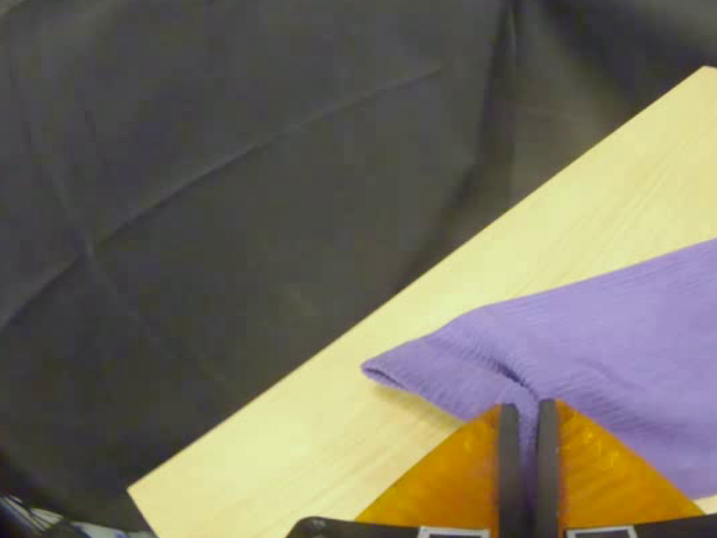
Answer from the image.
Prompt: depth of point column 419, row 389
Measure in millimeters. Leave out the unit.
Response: 173

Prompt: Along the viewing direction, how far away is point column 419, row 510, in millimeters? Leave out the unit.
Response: 85

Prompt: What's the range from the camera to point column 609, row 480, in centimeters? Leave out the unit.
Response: 8.2

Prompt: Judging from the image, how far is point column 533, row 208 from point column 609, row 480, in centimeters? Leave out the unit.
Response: 21.7

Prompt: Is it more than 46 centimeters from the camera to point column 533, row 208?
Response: Nope

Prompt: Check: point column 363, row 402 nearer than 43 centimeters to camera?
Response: Yep

